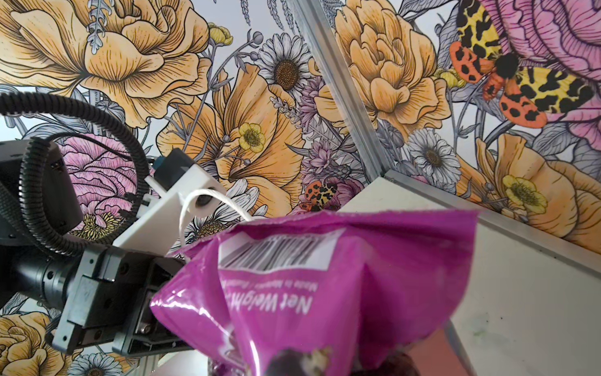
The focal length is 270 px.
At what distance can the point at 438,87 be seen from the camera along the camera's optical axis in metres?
0.42

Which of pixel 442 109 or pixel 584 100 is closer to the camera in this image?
pixel 584 100

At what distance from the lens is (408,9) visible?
1.290 ft

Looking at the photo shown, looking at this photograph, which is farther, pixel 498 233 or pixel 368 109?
pixel 368 109

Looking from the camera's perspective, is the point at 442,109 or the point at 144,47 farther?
the point at 144,47

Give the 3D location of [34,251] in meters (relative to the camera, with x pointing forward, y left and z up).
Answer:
(0.207, 0.212, -0.047)

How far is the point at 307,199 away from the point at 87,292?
57.1 centimetres

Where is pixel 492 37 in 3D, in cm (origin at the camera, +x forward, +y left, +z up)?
(31.6, -20.3, 14.6)

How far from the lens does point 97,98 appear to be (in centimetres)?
50.9

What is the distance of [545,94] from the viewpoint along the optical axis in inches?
11.73

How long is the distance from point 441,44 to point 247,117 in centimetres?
37.5

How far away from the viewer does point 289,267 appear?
2.94 inches

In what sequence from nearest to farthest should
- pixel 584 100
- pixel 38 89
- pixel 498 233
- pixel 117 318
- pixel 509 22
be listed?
pixel 117 318
pixel 584 100
pixel 509 22
pixel 498 233
pixel 38 89

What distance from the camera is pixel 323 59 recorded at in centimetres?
61.9

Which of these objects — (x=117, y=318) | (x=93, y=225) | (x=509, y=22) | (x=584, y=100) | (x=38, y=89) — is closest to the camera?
(x=117, y=318)

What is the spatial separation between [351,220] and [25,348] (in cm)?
87.9

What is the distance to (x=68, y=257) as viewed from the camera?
0.20 metres

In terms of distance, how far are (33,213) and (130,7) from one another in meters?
0.45

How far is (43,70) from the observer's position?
474 millimetres

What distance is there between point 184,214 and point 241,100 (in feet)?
1.39

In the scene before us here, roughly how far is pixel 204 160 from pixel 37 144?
16.81 inches

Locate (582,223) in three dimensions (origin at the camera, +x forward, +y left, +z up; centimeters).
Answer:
(33.7, -34.3, -4.2)

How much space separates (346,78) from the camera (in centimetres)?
63.0
